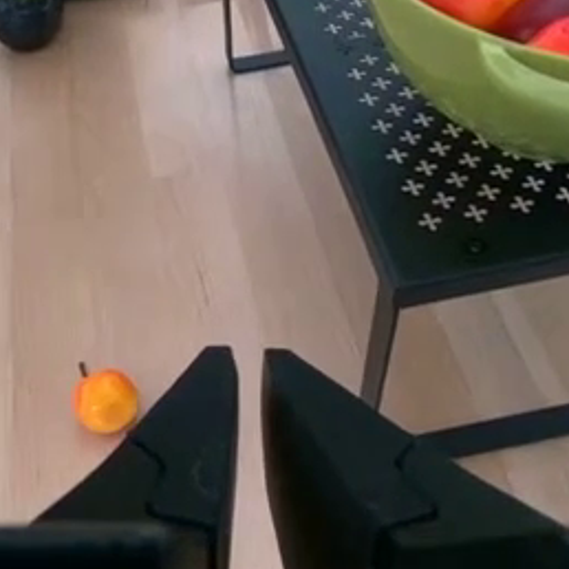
**Question:** For the quickest grab of the fruit near x=104, y=395, should the gripper parked at the left or right edge of the picture be used?
**Answer:** Left.

**Question:** Because of the fruit near x=104, y=395, which side of the frame is the safe lane, right or left?
**Answer:** Right.

